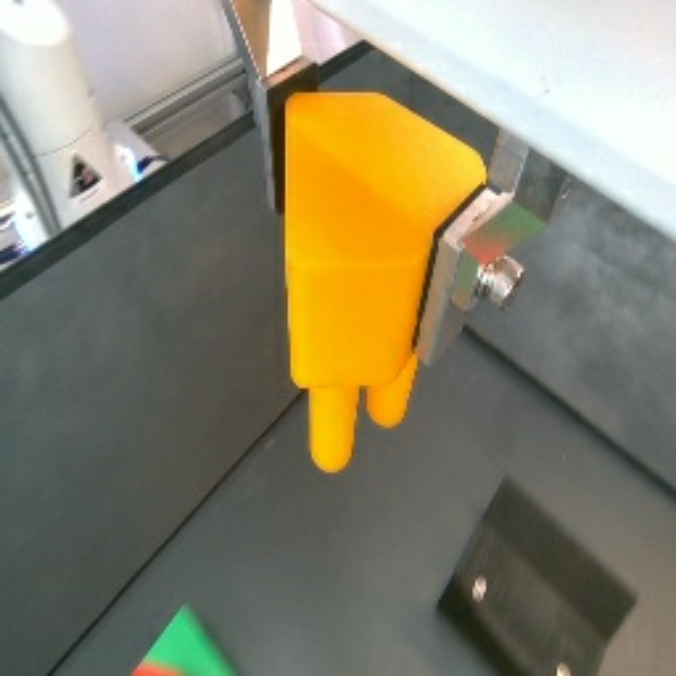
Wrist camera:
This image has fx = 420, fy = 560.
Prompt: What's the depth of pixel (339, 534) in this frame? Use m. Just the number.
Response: 0.395

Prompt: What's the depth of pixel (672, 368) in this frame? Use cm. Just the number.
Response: 40.7

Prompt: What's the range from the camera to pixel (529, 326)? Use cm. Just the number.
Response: 46.9

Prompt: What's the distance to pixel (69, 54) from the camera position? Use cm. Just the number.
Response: 43.1

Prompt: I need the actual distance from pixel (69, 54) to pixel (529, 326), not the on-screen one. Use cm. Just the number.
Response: 54.6

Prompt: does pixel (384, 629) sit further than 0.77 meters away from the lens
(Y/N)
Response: N

